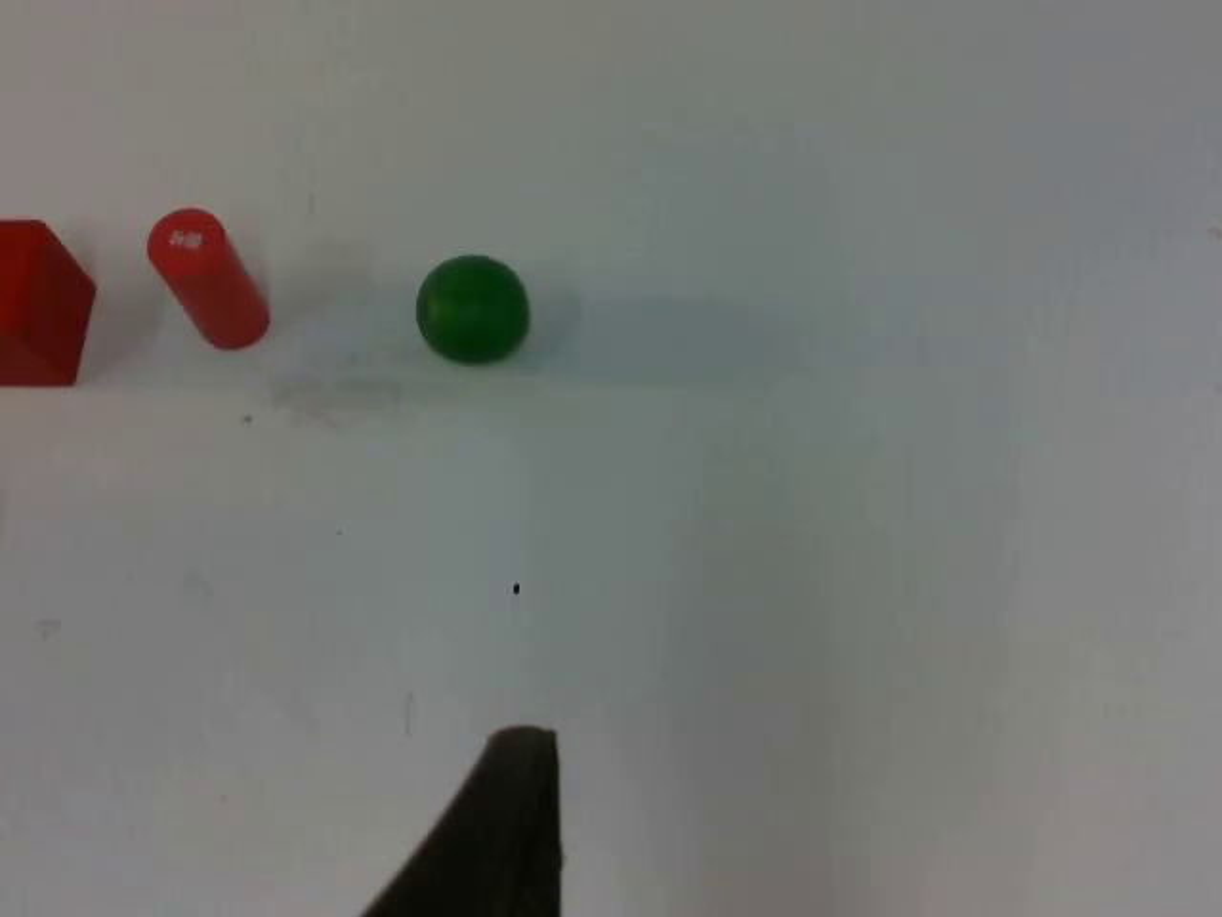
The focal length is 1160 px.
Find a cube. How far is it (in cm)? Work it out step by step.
Location: (44, 285)
Edges: (47, 228), (47, 384)
Span in pixels = 384 - 228 = 156 px
Physical span ~ 6.2 cm
Distance = focal length * physical span / span in pixels = 1160 * 6.2 / 156 = 46.1 cm
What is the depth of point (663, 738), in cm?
41.9
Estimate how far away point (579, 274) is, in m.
0.495
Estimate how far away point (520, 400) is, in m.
0.472
